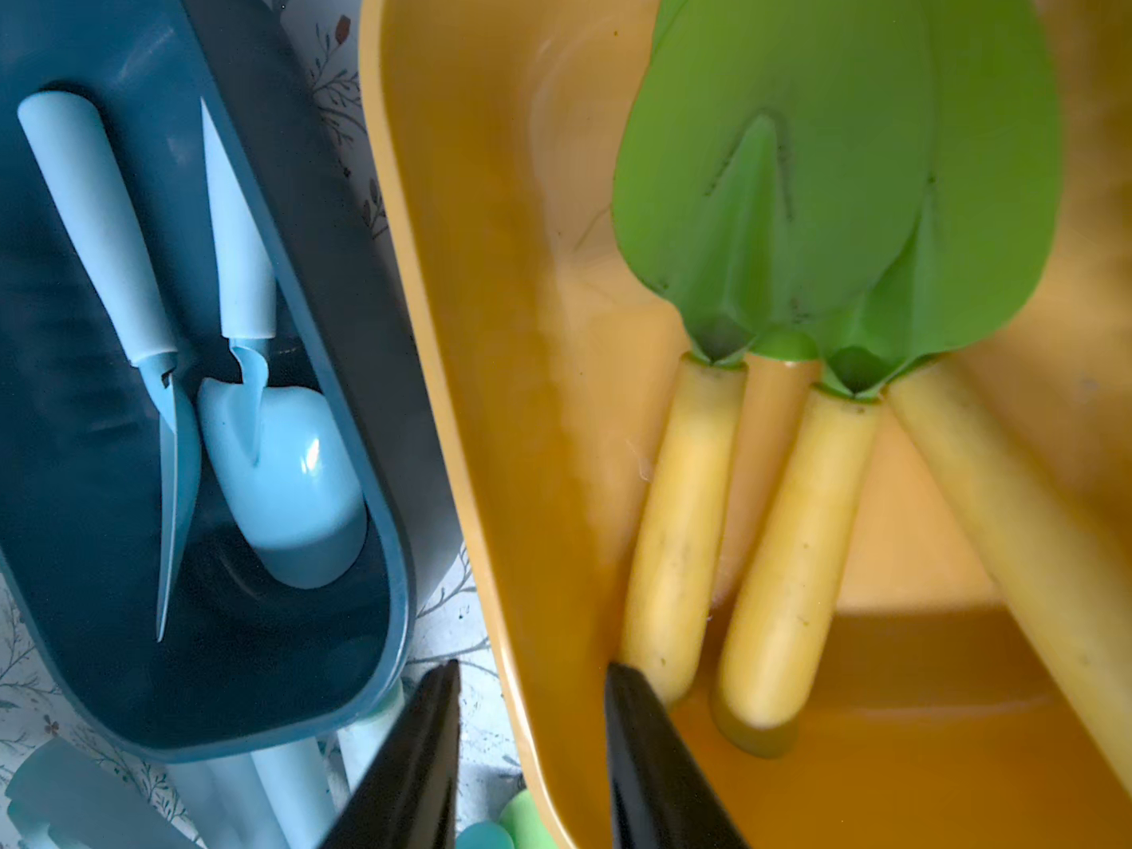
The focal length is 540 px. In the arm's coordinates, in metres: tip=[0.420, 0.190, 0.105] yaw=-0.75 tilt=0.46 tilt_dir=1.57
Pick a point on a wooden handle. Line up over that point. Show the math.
Wooden handle: at (1122, 651)
Where the gripper would land: (625, 520)
Gap right in the image ≈ 0.105 m
Gap up in the image ≈ 0.001 m
Image right, in the arm's axes = (cos(yaw), sin(yaw)) = (cos(-0.75), sin(-0.75)) = (0.732, -0.682)
Image up, in the arm's axes = (-sin(yaw), cos(yaw)) = (0.682, 0.732)
Move = gap right · image right + gap up · image up = 0.105 · (0.732, -0.682) + 0.001 · (0.682, 0.732) = (0.078, -0.071) m
Goal = tip + move = (0.420, 0.190) + (0.078, -0.071) = (0.498, 0.119) m
Distance to move = √(0.078² + (-0.071)²) = 0.105 m
Lined up to begin with (within 0.02 m)? 0.105 ≥ 0.02, so no
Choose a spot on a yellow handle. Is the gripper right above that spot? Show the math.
Yellow handle: at (675, 542)
Where the gripper would land: (625, 520)
Gap right in the image ≈ 0.018 m
Gap up in the image ≈ 0.006 m (as if seen from straight overhead; perspective puts the point's pixel below the landing spot)
Image right, in the arm's axes = (cos(yaw), sin(yaw)) = (cos(-0.75), sin(-0.75)) = (0.732, -0.682)
Image up, in the arm's axes = (-sin(yaw), cos(yaw)) = (0.682, 0.732)
Move = gap right · image right + gap up · image up = 0.018 · (0.732, -0.682) + 0.006 · (0.682, 0.732) = (0.017, -0.008) m
Goal = tip + move = (0.420, 0.190) + (0.017, -0.008) = (0.437, 0.182) m
Distance to move = √(0.017² + (-0.008)²) = 0.019 m
Lined up (within 0.02 m)? 0.019 < 0.02, so yes
